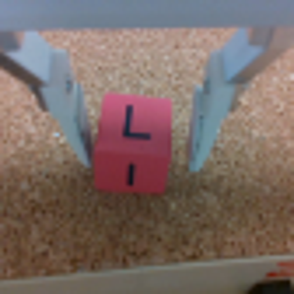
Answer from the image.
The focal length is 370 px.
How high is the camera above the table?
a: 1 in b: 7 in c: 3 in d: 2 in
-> b
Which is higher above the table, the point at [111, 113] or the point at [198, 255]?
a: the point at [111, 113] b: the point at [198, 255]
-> a
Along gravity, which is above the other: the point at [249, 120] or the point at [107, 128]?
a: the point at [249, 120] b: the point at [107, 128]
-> b
